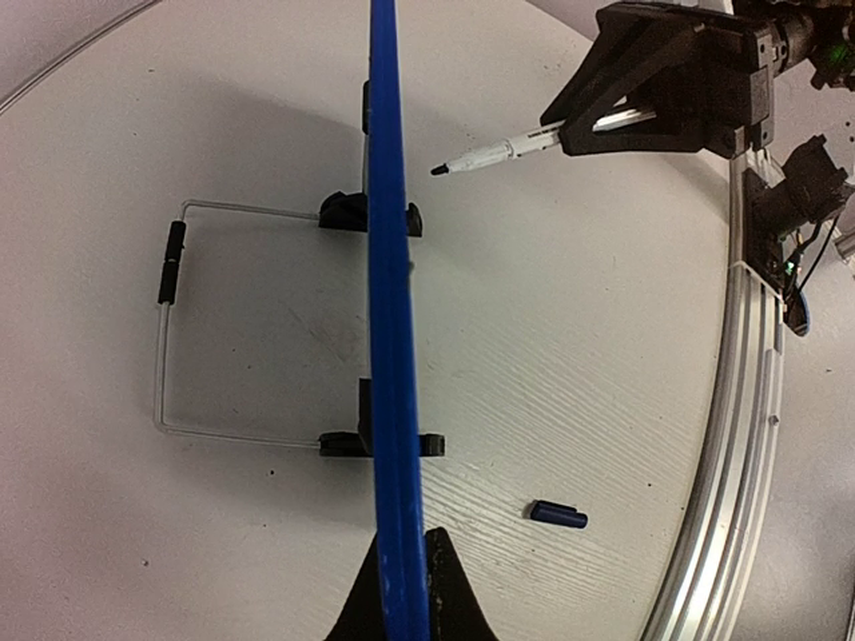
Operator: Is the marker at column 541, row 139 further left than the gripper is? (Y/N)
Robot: N.
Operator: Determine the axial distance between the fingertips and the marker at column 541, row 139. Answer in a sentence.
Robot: In the gripper's forward direction, the gap from the tips to the marker at column 541, row 139 measures 12.9 centimetres.
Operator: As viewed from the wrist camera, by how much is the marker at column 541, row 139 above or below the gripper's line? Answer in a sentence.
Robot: The TCP, moving up or down in the tool frame to center on the marker at column 541, row 139, needs to go 7.6 centimetres up.
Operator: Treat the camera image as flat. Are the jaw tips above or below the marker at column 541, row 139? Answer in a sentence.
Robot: The jaw tips appear below the marker at column 541, row 139 in the camera image.
